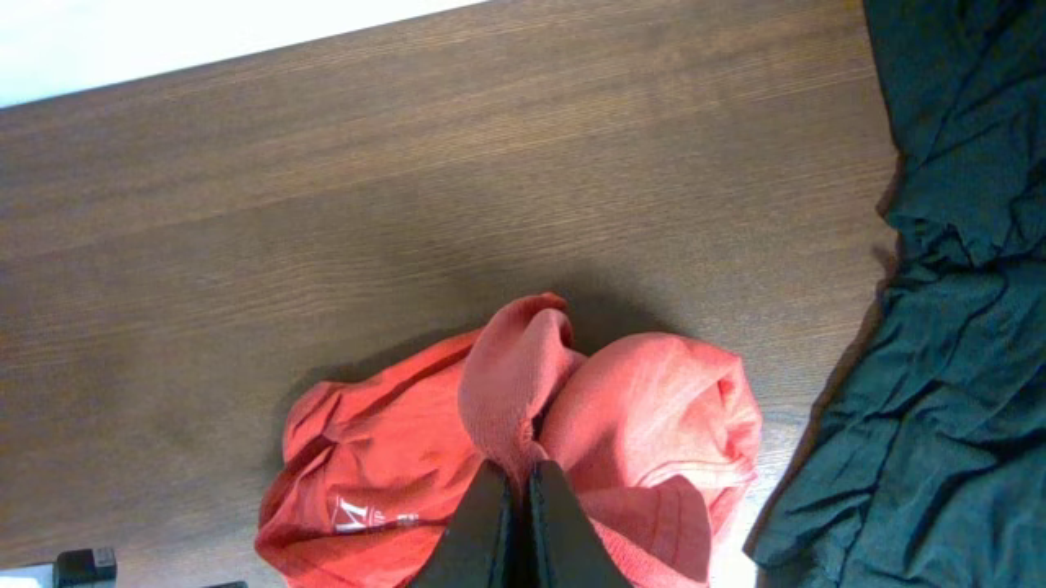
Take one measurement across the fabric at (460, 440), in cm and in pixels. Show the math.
True span ≈ 36.4 cm
Endpoints: (285, 440), (757, 440)
Span in the image = 757 - 285 = 472 px
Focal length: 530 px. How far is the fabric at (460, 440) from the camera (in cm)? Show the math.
Depth = focal length · true span / span in the image = 530 · 36.4 / 472 = 40.9 cm
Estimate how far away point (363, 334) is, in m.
0.456
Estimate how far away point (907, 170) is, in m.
0.441
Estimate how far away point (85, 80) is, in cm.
49.1
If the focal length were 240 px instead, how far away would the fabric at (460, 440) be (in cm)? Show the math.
Depth = focal length · true span / span in the image = 240 · 36.4 / 472 = 18.5 cm
